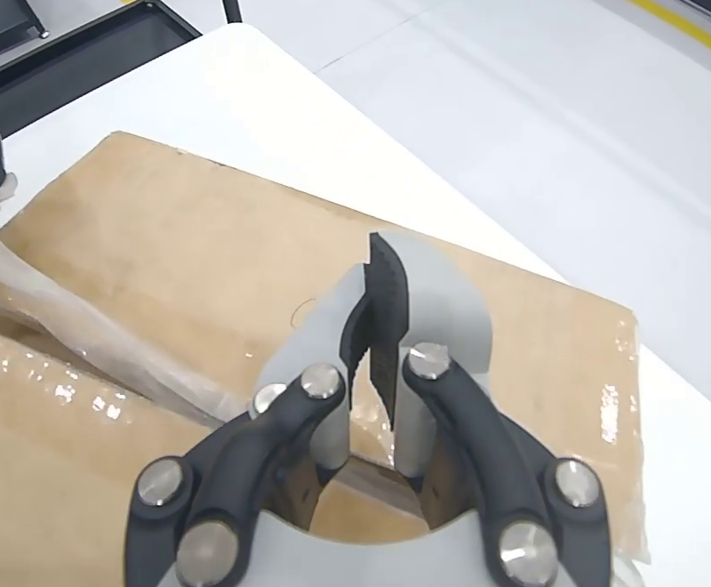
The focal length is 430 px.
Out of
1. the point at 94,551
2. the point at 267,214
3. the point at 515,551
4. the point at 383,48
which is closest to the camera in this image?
the point at 515,551

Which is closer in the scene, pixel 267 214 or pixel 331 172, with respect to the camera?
pixel 267 214

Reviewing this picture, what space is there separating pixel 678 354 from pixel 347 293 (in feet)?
3.675

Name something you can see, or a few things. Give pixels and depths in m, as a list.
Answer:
- loose tape strip (100,333): 0.203 m

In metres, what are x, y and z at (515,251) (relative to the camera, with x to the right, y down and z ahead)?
(0.151, -0.033, 0.406)

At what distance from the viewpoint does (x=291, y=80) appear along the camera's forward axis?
0.486 meters

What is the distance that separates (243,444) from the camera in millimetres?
75

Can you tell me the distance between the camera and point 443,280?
0.305 feet

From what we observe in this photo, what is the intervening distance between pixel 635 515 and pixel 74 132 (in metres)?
0.562

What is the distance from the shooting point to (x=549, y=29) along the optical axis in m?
1.309

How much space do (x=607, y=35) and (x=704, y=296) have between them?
37.16 inches

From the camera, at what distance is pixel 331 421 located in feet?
0.279

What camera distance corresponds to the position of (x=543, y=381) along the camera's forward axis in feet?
0.634

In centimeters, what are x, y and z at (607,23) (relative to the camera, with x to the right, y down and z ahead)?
(87.5, -92.4, 133.2)

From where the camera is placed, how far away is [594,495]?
0.068 meters

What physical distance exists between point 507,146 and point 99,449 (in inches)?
45.79

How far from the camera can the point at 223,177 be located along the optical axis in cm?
23.8

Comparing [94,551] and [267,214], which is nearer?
[94,551]
